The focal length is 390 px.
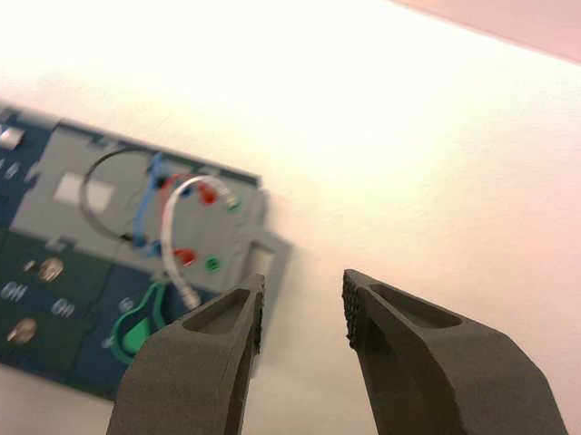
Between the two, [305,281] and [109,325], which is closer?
[109,325]

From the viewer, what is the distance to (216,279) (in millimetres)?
329

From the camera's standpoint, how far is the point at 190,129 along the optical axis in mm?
447

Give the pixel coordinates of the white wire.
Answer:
[168, 231]

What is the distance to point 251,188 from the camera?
0.346 metres

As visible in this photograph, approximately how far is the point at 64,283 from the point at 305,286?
0.229m

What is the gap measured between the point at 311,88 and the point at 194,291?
10.99 inches

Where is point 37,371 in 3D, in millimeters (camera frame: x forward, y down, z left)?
(307, 127, 208)

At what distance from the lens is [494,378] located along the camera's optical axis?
0.072 metres

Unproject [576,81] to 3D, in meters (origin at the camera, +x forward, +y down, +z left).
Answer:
(0.479, -0.167, -0.349)

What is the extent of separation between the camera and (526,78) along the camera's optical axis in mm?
477

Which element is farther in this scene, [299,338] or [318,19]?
[318,19]

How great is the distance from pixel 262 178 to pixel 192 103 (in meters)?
0.124

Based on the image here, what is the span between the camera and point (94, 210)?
337 millimetres

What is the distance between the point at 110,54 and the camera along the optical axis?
0.462m

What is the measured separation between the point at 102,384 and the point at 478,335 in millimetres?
316

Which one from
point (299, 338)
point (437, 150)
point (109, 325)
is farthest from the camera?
point (437, 150)

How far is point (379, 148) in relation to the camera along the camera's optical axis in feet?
1.481
